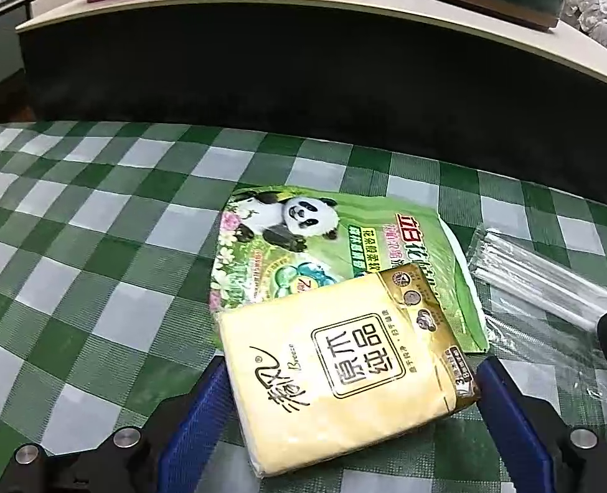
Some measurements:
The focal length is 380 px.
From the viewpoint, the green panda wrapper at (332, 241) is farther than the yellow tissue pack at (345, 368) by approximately 7.4 centimetres.
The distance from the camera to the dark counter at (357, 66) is 21.9 centimetres.
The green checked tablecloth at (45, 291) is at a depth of 16.5 centimetres.
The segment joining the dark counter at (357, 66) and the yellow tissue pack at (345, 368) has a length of 18.7 centimetres.
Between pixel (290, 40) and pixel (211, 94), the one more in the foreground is pixel (290, 40).
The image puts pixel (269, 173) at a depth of 22.9 centimetres.
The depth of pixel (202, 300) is 16.7 centimetres.
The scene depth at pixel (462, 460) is 11.7 centimetres.
